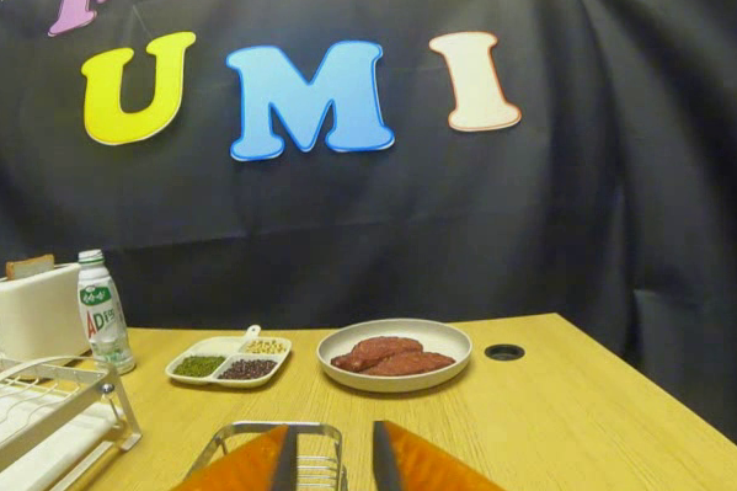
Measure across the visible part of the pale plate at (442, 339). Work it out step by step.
Real size ≈ 19.6 cm
Opposite edges: (318, 355), (469, 355)
Size in pixels = 469 − 318 = 151 px
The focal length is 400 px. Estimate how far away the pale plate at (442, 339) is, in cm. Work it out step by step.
Distance from the camera = focal length × real size / size in pixels = 400 × 19.6 / 151 = 51.9 cm
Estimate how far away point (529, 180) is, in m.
0.735
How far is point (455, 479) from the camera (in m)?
0.097
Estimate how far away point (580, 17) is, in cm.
63.6
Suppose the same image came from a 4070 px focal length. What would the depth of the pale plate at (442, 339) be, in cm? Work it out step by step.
Distance from the camera = focal length × real size / size in pixels = 4070 × 19.6 / 151 = 528.3 cm
